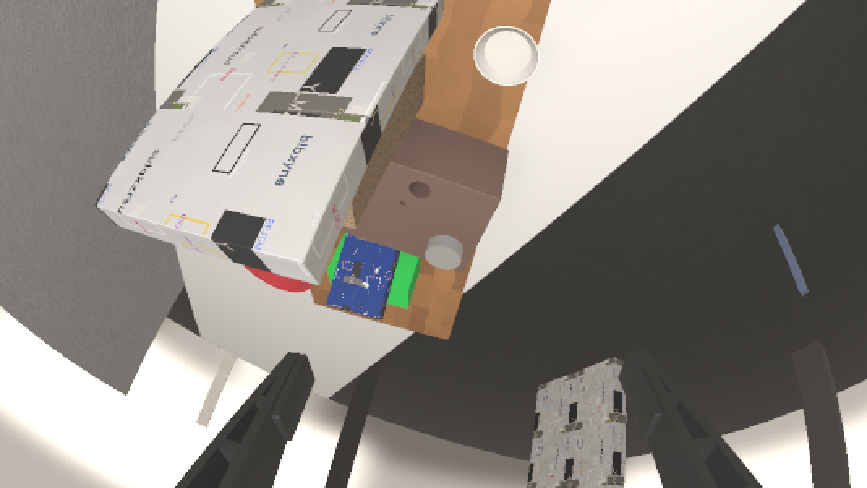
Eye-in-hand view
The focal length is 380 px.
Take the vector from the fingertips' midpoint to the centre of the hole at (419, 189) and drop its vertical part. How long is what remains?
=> Approx. 123 millimeters
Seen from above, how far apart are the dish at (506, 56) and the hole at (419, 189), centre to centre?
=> Approx. 111 millimeters
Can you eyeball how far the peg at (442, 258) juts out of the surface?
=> Approx. 13 millimeters
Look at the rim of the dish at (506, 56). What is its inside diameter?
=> Approx. 47 millimeters
